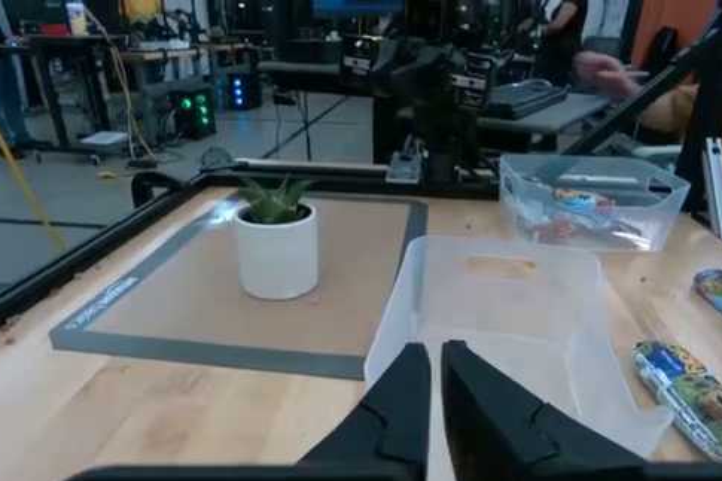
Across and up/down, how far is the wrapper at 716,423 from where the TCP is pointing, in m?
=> 0.19 to the right, then 0.13 down
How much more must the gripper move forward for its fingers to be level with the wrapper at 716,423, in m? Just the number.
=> 0.14
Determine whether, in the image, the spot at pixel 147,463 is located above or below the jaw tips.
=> below
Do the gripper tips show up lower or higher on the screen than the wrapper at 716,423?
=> higher
